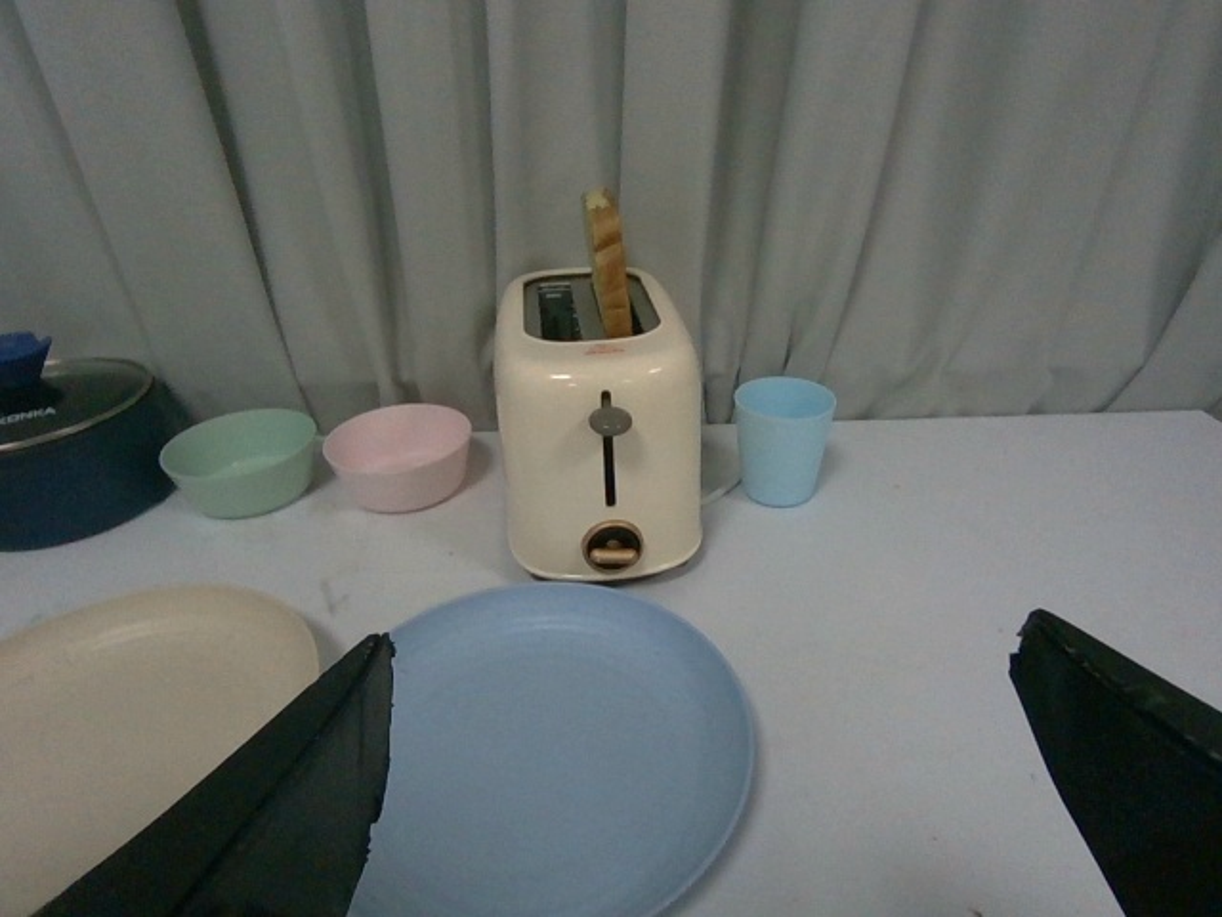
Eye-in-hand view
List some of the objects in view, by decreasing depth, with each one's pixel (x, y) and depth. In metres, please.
1. pink bowl: [411, 457], 0.671 m
2. green bowl: [251, 463], 0.670 m
3. dark blue pot: [79, 447], 0.556 m
4. blue cup: [783, 425], 0.555 m
5. bread slice: [602, 220], 0.471 m
6. cream toaster: [600, 434], 0.429 m
7. beige plate: [111, 711], 0.427 m
8. blue plate: [558, 749], 0.400 m

